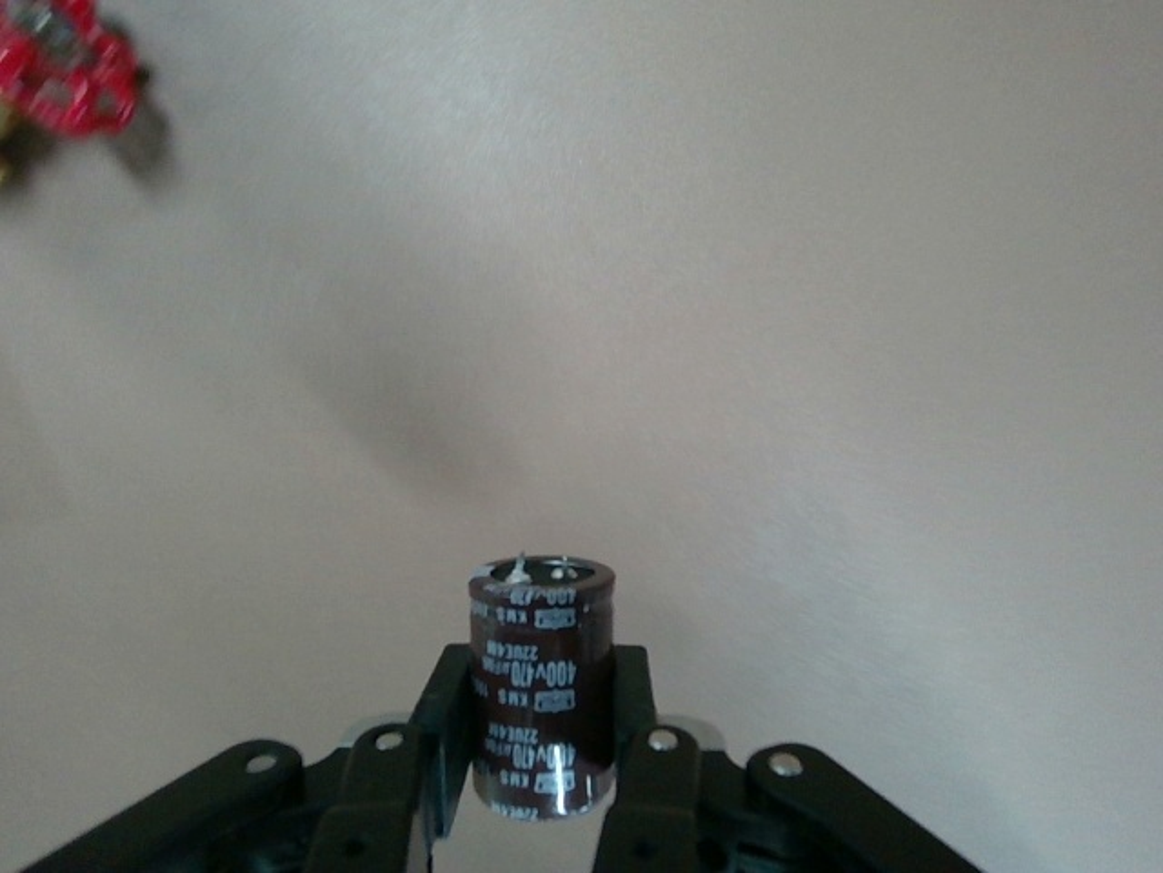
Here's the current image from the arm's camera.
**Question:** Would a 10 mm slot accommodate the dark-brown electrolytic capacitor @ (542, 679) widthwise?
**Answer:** No.

